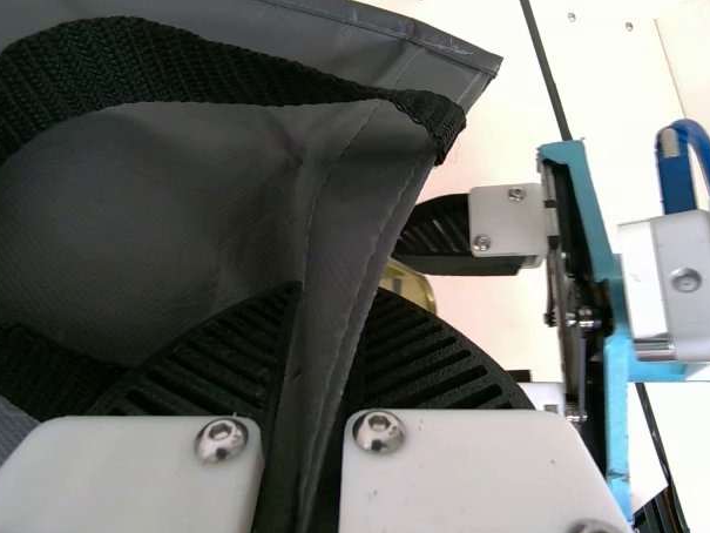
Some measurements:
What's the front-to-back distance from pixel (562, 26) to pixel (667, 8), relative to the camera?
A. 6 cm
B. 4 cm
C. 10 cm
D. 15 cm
C

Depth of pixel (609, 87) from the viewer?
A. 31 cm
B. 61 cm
B

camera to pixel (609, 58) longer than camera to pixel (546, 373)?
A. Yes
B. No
A

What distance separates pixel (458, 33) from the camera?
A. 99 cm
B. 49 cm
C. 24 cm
B

